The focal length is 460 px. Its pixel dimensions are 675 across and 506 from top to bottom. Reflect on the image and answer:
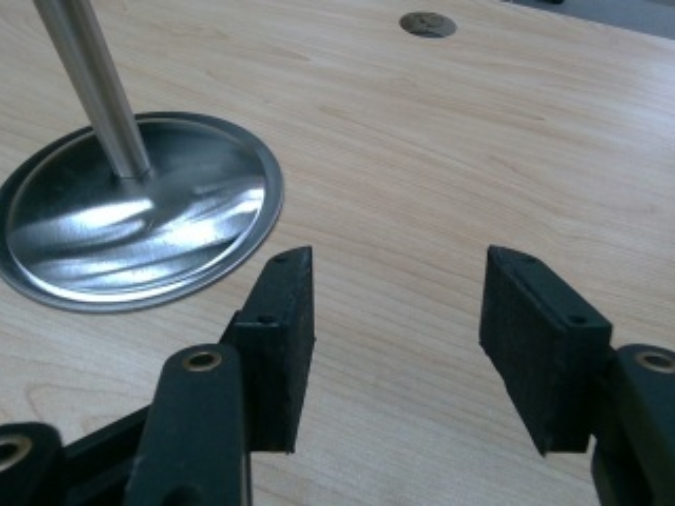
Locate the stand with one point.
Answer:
(138, 211)

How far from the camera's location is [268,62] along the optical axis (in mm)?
340

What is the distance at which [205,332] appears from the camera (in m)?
0.198

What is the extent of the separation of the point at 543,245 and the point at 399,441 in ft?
0.419

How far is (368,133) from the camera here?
287mm

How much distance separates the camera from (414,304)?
0.682 ft

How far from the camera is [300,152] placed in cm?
27.4

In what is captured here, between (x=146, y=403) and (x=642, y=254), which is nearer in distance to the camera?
(x=146, y=403)

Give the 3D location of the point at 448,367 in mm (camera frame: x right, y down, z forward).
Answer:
(46, 48, 189)

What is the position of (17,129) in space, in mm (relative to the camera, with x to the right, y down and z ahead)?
(-191, -74, 282)

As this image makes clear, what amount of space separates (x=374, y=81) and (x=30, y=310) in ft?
0.821

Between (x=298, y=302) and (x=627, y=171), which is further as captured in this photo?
(x=627, y=171)

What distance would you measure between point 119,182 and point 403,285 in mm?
153

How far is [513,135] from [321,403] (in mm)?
211

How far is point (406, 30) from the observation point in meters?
0.377

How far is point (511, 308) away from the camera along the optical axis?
0.088 m

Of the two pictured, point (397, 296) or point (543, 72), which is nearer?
point (397, 296)

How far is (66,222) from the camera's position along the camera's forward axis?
0.226 m
